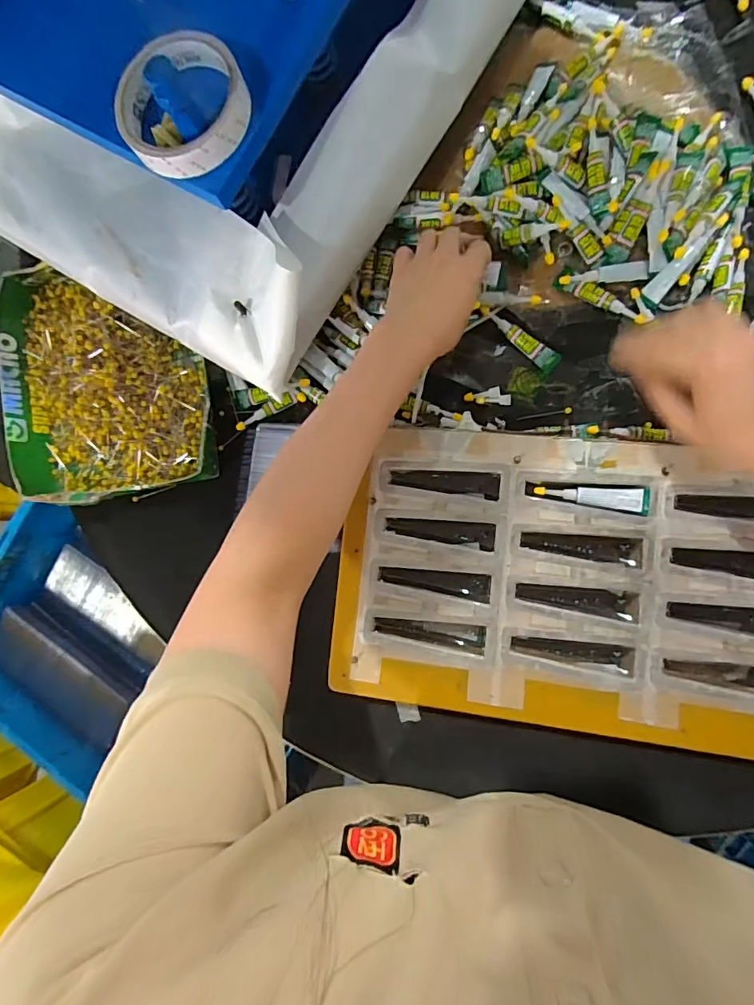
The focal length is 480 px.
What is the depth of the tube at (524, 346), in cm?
43.2
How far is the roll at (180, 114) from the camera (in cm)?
32.7
